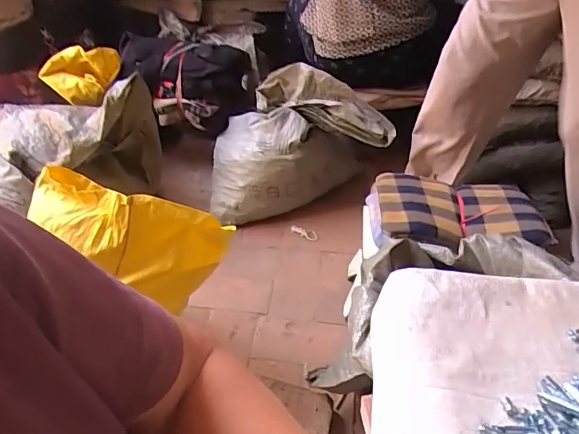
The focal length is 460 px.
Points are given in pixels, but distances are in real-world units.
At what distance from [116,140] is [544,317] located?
3.044ft

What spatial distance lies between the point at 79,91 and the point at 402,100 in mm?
862

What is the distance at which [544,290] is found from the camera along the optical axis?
52.5 centimetres

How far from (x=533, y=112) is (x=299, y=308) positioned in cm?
85.6

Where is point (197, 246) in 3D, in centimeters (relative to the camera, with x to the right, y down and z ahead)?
(-14.3, 4.6, 71.9)

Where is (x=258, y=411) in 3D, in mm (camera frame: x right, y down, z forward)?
(-24, 151, 361)

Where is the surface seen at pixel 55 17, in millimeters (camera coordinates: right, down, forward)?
(-692, -590, 1369)

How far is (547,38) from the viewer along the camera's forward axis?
1.018 m

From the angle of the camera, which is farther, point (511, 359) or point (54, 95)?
point (54, 95)

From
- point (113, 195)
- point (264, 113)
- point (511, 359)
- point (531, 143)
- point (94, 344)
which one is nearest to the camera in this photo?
point (94, 344)

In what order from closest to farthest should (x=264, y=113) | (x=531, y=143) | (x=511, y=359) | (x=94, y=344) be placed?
(x=94, y=344) → (x=511, y=359) → (x=264, y=113) → (x=531, y=143)

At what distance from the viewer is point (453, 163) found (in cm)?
119.6

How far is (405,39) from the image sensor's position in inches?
45.84

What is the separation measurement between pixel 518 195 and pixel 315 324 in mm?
521

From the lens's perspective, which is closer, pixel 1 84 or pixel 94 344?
pixel 94 344

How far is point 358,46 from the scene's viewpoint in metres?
1.134

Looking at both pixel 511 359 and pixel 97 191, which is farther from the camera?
pixel 97 191

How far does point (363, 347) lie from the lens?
2.064ft

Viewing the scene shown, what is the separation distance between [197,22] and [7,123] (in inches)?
23.80

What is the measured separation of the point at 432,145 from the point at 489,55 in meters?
0.250

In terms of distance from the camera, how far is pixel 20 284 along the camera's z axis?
24.0 centimetres

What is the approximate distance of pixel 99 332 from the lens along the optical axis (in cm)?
28.8

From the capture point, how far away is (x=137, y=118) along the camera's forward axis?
3.504 ft
